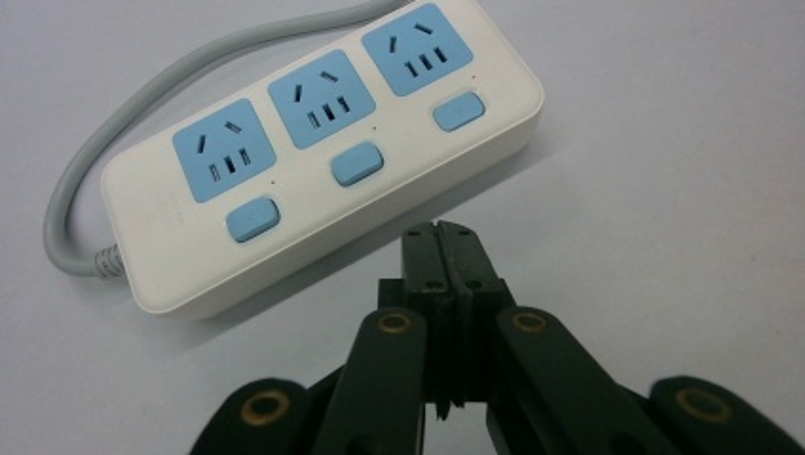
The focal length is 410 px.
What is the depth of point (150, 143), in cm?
16.2
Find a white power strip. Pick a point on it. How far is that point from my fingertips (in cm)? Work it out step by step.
Where the fingertips would meet: at (437, 255), depth ≈ 11.4 cm
White power strip: at (283, 171), depth ≈ 15.2 cm
Forward = object depth - fingertip depth = 15.2 - 11.4 = 3.8 cm
Right of the fingertips ≈ -5.3 cm
Down from the fingertips ≈ -2.8 cm
Total distance = sqrt(forward^2 + right^2 + down^2) = sqrt(3.8^2 + (-5.3)^2 + (-2.8)^2) = 7.1 cm
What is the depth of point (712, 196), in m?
0.16
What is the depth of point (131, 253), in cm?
14.9
